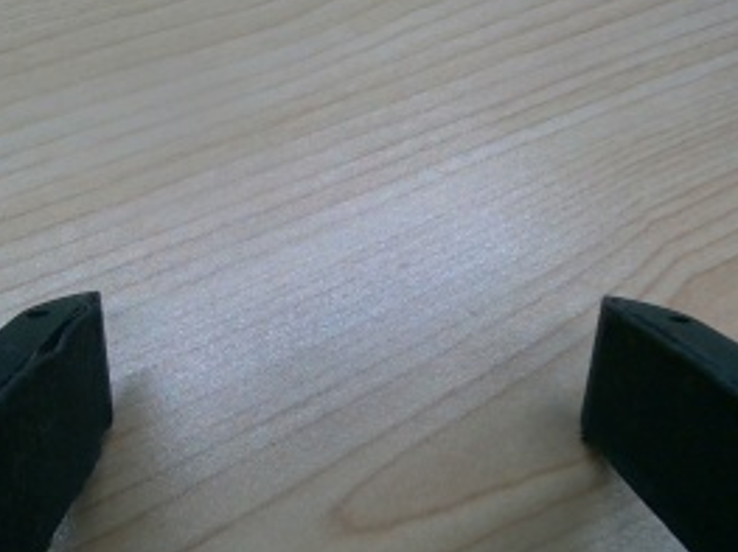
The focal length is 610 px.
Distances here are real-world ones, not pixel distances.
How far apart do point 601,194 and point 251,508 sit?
9.3 centimetres

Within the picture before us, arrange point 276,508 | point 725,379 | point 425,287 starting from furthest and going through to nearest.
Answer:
point 425,287 > point 276,508 > point 725,379

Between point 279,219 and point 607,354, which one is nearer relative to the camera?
point 607,354

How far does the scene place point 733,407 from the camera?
0.070 metres

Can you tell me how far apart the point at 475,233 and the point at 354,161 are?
0.029 metres

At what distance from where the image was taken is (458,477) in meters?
0.099

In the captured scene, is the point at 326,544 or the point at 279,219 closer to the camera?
the point at 326,544

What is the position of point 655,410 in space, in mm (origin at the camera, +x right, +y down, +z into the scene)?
(36, 17, 81)

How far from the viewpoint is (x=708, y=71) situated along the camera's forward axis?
154 millimetres

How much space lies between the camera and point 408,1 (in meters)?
0.158

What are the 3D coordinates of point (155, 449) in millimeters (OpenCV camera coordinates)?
(-35, 28, 95)

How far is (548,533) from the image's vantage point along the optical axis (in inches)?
3.80

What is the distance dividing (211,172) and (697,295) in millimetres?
97

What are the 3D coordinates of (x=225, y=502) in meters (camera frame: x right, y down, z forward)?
(-0.022, 0.036, 0.092)

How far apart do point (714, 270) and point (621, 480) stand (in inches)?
1.91

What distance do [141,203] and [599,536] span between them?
0.100 metres

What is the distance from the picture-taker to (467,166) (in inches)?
5.19

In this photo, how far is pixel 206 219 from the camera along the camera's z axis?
118 millimetres

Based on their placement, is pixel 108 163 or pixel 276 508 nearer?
pixel 276 508

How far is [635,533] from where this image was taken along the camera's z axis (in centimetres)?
9.8

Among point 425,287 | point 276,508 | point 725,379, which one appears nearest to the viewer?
point 725,379

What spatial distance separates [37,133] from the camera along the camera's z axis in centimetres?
12.4

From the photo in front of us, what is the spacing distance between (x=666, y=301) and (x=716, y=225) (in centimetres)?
2.2
